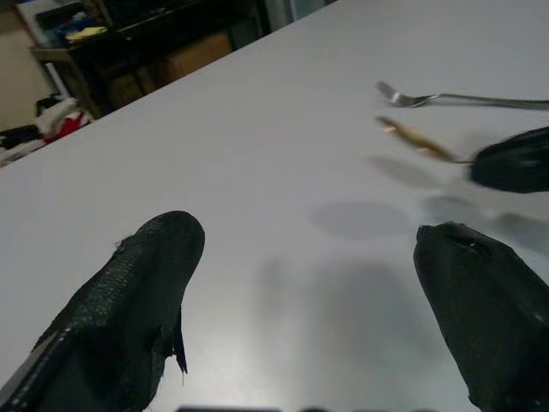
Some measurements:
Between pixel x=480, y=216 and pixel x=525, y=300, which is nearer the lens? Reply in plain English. Pixel x=525, y=300 is closer to the camera.
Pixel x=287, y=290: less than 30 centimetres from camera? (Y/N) Y
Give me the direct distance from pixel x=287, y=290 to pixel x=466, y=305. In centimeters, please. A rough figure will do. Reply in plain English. ~15 centimetres
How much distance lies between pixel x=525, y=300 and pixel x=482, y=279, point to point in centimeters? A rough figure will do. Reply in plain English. Roughly 1 centimetre.
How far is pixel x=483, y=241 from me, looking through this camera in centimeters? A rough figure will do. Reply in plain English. Roughly 8 centimetres.
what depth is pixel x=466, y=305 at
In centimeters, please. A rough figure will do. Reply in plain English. Maybe 8 centimetres.
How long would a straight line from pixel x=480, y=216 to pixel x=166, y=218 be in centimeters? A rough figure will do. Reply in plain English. Approximately 22 centimetres.
